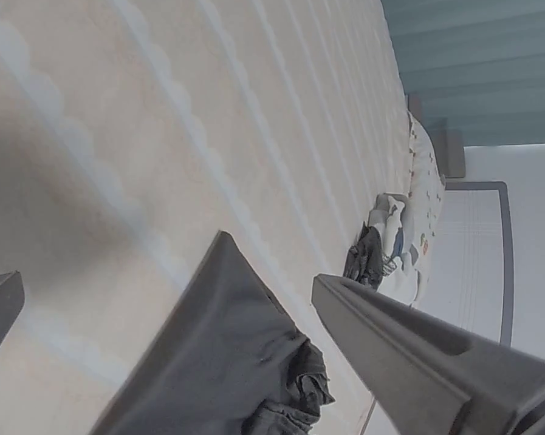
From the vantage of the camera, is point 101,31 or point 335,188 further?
point 335,188

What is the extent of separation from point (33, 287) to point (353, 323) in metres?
0.135

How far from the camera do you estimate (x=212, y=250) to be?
0.791 ft

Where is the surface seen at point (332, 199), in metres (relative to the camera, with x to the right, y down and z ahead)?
(0.086, -0.024, 0.473)

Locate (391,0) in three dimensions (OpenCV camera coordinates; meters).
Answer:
(0.608, -0.914, 1.234)

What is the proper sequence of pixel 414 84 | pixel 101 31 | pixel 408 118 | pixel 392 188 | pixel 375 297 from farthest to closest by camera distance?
1. pixel 414 84
2. pixel 408 118
3. pixel 392 188
4. pixel 101 31
5. pixel 375 297

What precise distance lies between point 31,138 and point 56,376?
0.128m

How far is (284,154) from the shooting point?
331 mm

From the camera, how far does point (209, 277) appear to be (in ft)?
0.774

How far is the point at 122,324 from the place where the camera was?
177 mm

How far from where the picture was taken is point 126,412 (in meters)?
0.180

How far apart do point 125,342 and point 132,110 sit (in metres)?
0.142

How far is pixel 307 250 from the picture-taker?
1.344 ft

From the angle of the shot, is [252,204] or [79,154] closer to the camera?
[79,154]

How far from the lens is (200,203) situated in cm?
22.4

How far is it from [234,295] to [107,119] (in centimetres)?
17.1

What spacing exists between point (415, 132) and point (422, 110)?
0.500 m

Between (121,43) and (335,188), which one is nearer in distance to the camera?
(121,43)

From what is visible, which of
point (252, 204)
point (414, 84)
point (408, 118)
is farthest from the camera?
point (414, 84)

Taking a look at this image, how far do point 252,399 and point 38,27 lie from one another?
357 mm

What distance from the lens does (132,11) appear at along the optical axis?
146 mm

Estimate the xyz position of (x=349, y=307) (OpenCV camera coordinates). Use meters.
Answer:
(0.021, 0.025, 0.090)

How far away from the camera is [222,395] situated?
26.6 cm
